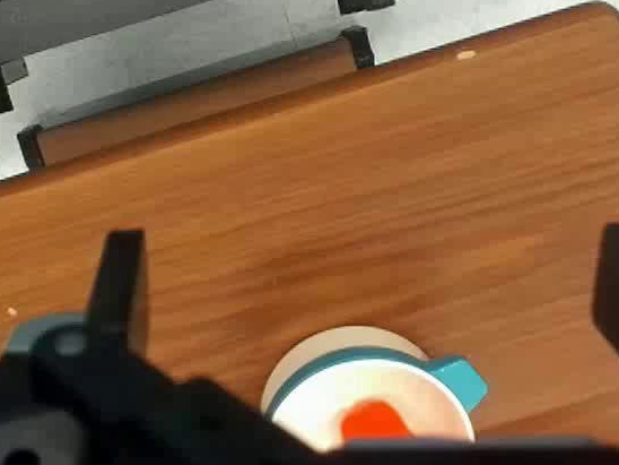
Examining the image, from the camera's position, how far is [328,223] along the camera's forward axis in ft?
1.688

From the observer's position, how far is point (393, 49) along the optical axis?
48.18 inches

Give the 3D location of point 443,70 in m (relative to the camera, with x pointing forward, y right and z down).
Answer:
(0.492, 0.078, -0.096)

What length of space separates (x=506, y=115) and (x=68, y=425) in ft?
1.423

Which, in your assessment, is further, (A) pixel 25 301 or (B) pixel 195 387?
(A) pixel 25 301

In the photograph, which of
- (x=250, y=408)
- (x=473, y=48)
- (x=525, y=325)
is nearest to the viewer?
(x=250, y=408)

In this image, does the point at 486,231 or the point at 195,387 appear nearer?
the point at 195,387

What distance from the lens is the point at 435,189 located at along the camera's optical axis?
51.4 cm

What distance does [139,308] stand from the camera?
5.35 inches

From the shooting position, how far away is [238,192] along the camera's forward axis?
0.503 m

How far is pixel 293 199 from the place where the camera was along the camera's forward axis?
0.508m

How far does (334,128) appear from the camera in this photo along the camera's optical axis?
19.56 inches

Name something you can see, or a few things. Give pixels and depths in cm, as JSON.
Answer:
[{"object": "round cream-and-teal bowl", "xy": [317, 347], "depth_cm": 52.5}]

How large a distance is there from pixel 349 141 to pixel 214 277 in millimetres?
119

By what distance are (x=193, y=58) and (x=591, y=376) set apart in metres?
0.817

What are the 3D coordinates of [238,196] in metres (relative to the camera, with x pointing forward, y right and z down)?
(0.504, -0.043, -0.022)

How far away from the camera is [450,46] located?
49.8 cm

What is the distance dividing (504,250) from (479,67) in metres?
0.116
